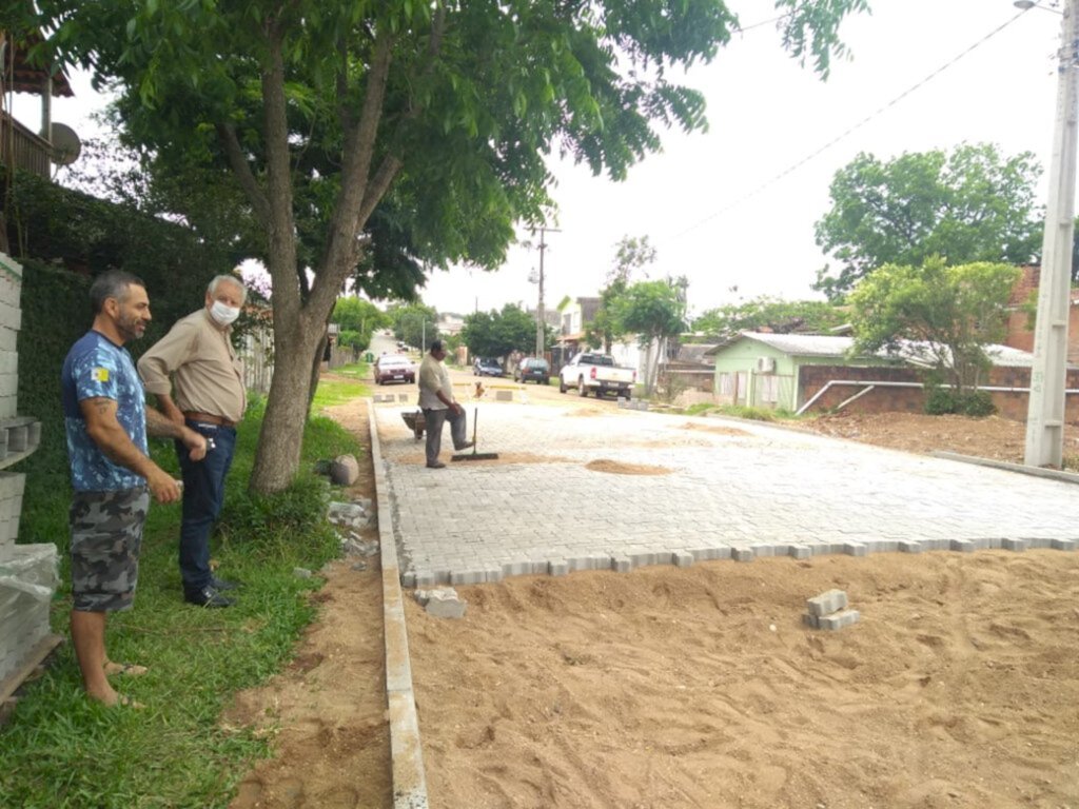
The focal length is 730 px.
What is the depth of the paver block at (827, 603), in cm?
466.4
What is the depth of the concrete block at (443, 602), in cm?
455.1
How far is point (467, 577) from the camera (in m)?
5.043
